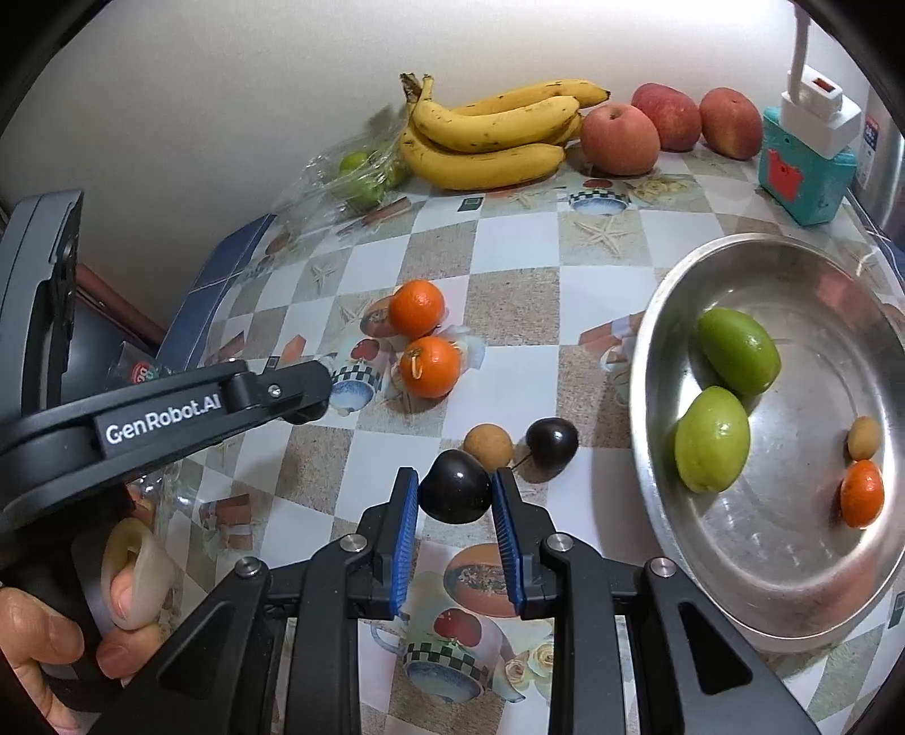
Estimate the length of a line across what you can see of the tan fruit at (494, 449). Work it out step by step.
Actual size ≈ 2.6 cm
Opposite edges: (471, 429), (510, 463)
Apparent size = sqrt((510 - 471)^2 + (463 - 429)^2) = 52 px
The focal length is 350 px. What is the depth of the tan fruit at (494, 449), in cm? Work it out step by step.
Depth = focal length * actual size / apparent size = 350 * 2.6 / 52 = 17.5 cm
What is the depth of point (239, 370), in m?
0.084
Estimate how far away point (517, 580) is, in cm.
7.1
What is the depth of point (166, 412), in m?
0.063
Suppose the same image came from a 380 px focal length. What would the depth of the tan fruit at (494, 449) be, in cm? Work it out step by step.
Depth = focal length * actual size / apparent size = 380 * 2.6 / 52 = 19.0 cm
